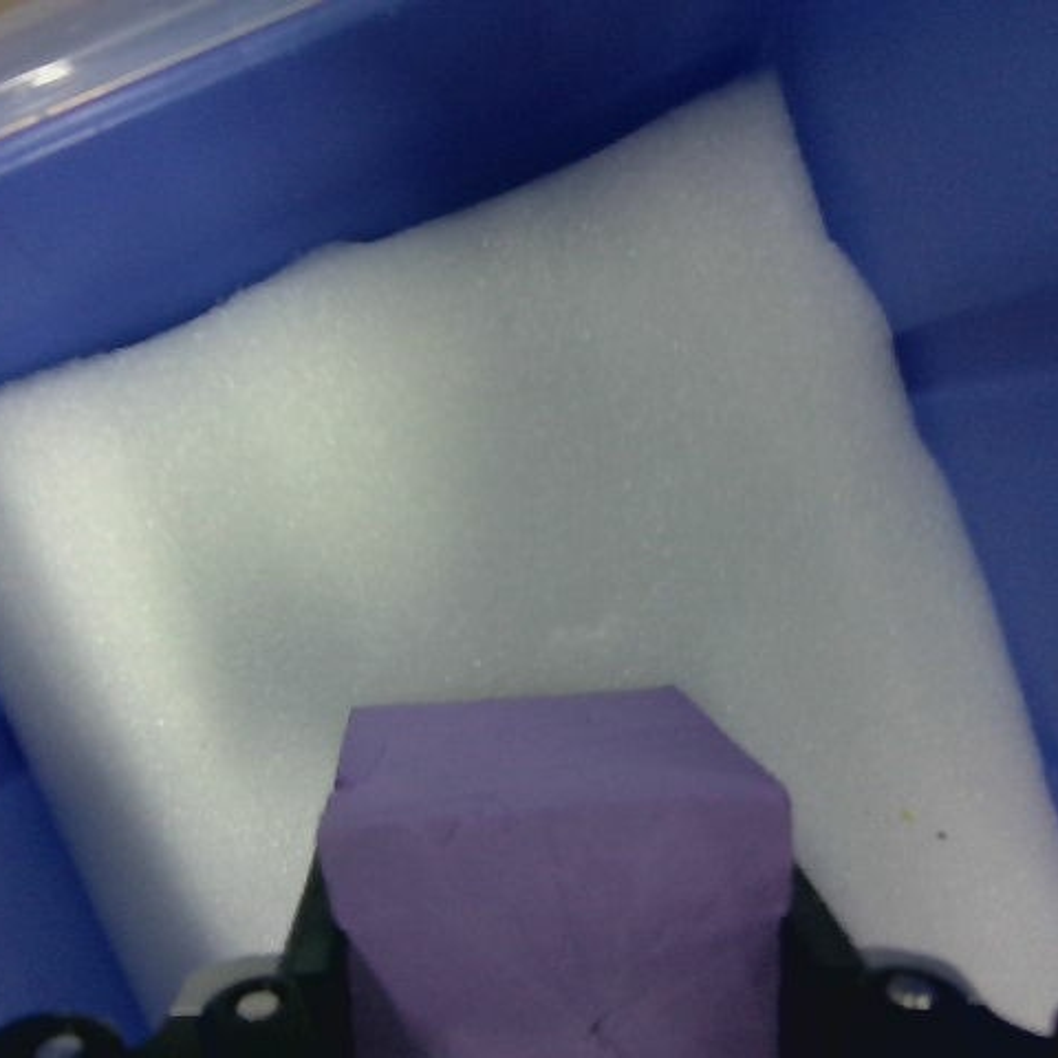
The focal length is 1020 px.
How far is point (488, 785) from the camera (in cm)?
13.2
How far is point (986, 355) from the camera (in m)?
0.16
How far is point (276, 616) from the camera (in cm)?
18.4
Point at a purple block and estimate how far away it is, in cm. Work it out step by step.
Location: (558, 871)
Edges: (325, 872), (790, 872)
Size in pixels = 790 - 325 = 465 px
True size: about 5.7 cm
Depth = focal length * true size / size in pixels = 1020 * 5.7 / 465 = 12.5 cm
